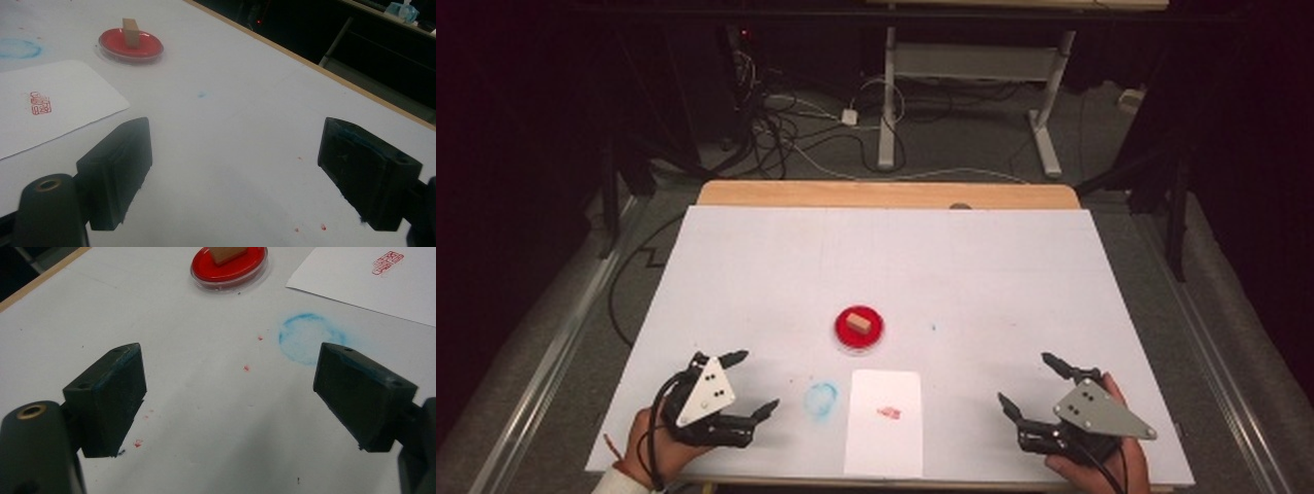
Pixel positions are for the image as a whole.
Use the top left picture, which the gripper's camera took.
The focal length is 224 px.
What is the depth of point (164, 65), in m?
0.300
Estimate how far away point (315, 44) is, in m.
1.669
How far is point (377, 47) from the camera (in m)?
1.411
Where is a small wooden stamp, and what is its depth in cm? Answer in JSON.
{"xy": [130, 32], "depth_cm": 26.5}
